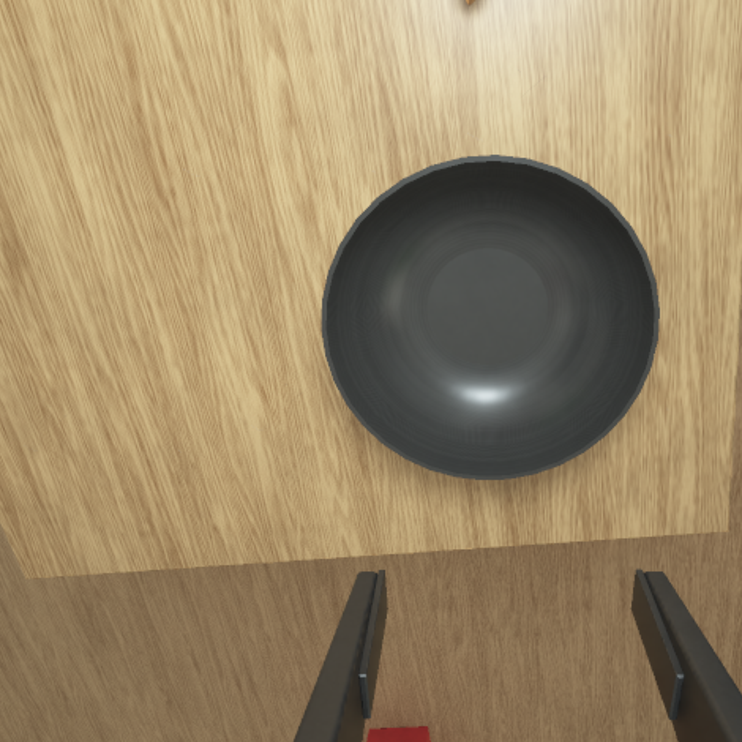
Before approaching the surface at column 635, row 278, the arm must first move 9 centimeters right and 2 centimeters up.
Along where the gripper points, the separation between its tips and the bowl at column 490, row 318 is 27 centimeters.
Horizontally, the surface at column 624, row 505 is offset from the gripper to the right.
In the photo, the surface at column 444, row 281 is found to the left of the gripper.
